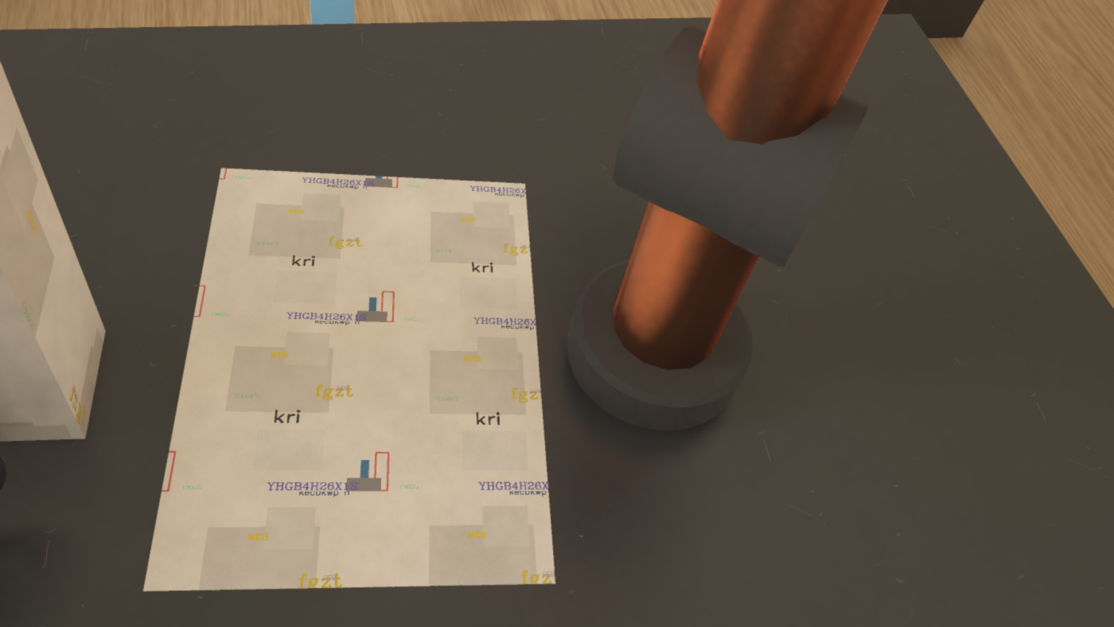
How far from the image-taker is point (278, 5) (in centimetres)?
211.0

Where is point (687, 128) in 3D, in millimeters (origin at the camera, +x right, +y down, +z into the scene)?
(59, -84, 432)

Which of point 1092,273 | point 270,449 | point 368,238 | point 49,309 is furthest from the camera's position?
point 1092,273

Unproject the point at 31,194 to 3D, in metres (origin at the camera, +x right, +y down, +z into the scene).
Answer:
(-0.244, -0.055, 0.443)

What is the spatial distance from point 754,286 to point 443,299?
21.6cm

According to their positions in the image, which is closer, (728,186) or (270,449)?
(728,186)

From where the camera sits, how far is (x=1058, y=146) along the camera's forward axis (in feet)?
7.32

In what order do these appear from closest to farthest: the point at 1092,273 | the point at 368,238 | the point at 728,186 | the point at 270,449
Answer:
the point at 728,186 → the point at 270,449 → the point at 368,238 → the point at 1092,273

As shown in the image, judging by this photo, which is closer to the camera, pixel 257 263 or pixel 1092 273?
pixel 257 263

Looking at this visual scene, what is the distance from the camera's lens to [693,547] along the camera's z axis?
0.54 metres

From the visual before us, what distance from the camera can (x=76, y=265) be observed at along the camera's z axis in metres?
0.51

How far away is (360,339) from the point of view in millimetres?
588

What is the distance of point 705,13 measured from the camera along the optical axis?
7.657 feet

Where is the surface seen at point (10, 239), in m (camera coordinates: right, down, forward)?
(-0.239, -0.032, 0.417)

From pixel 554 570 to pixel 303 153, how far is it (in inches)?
13.64

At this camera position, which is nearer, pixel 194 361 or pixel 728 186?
pixel 728 186

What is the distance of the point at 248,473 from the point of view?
52.5 cm

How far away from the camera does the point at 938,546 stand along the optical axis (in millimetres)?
563

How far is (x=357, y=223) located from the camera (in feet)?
2.11

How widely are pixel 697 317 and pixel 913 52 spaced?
18.75 inches

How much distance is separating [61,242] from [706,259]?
0.33m

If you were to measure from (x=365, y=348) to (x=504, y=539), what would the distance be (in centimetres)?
14.9

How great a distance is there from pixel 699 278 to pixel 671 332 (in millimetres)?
51
